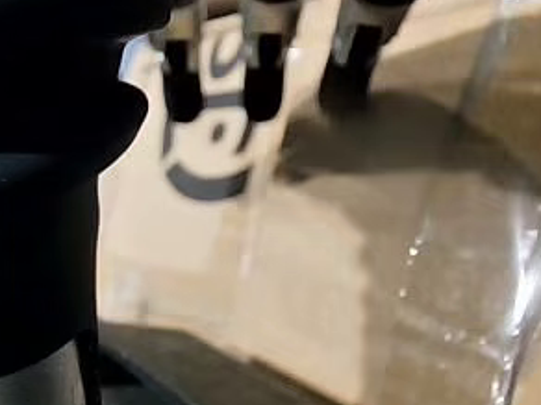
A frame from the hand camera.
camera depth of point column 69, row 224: 6 cm
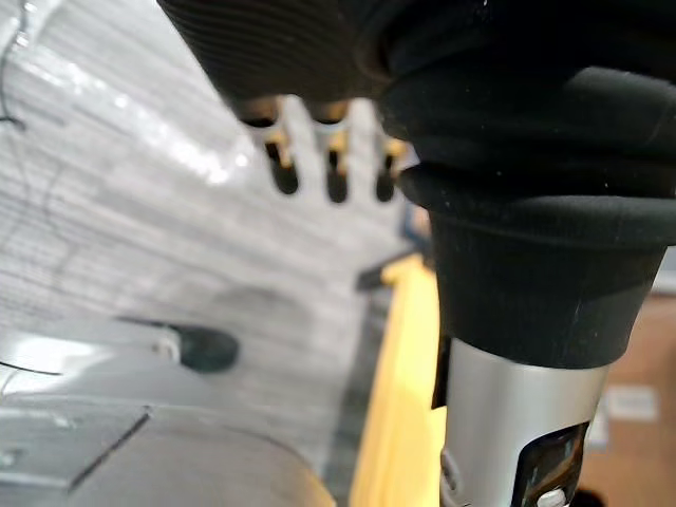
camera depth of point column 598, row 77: 4 cm
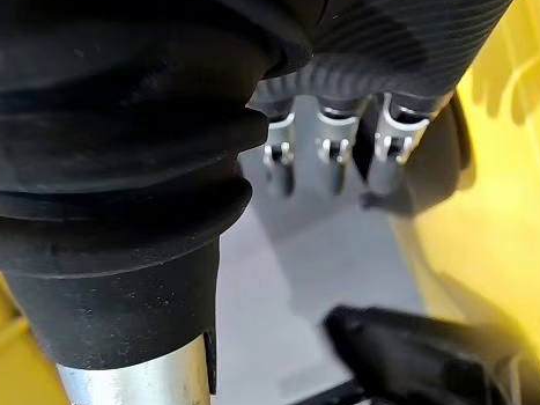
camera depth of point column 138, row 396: 8 cm
